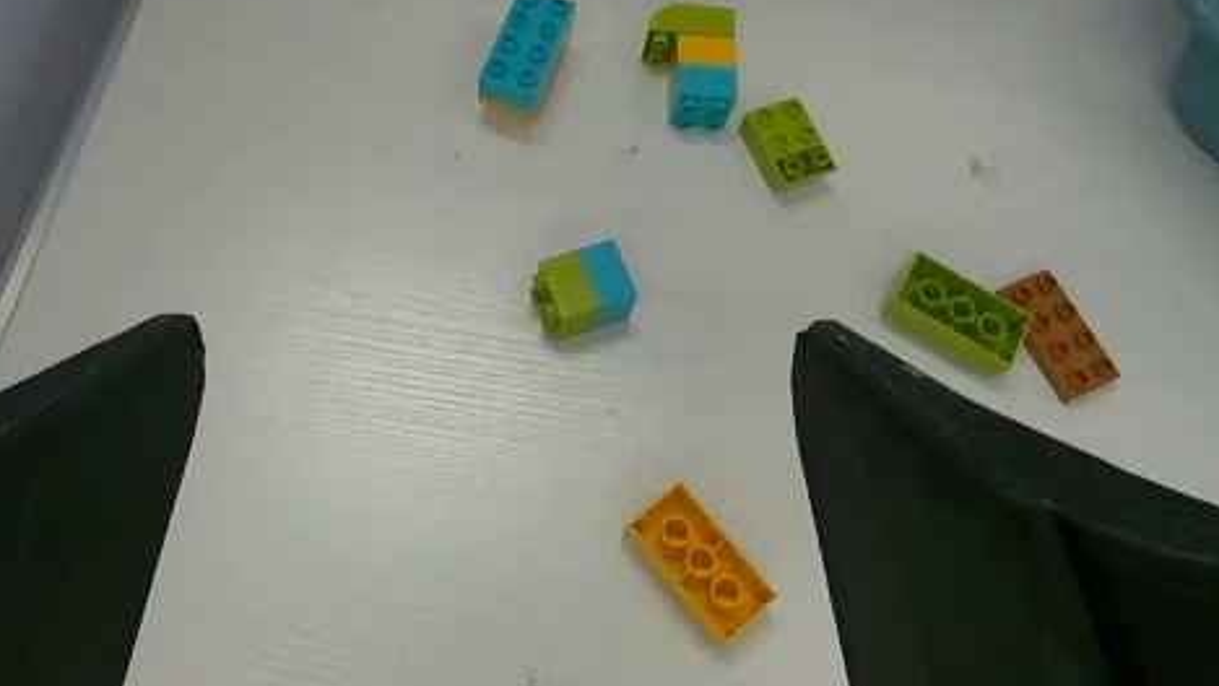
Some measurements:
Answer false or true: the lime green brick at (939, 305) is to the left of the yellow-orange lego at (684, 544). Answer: false
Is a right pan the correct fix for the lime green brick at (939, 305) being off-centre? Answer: yes
